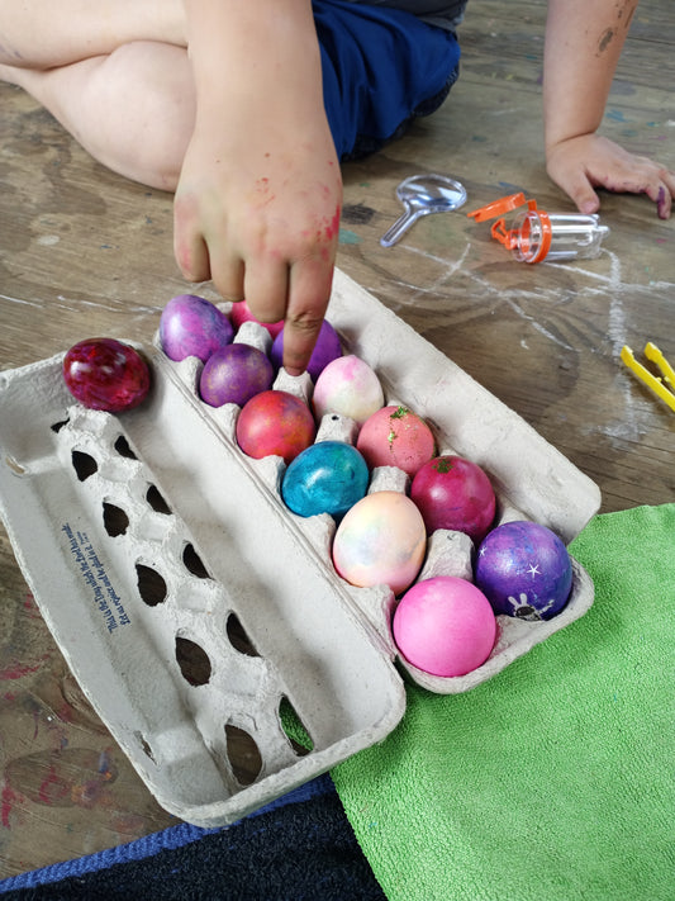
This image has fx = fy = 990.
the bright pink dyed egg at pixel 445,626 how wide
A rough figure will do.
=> about 4 cm
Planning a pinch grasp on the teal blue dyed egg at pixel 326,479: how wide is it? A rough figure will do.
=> about 4 cm
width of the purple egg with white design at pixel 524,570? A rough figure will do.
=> about 4 cm
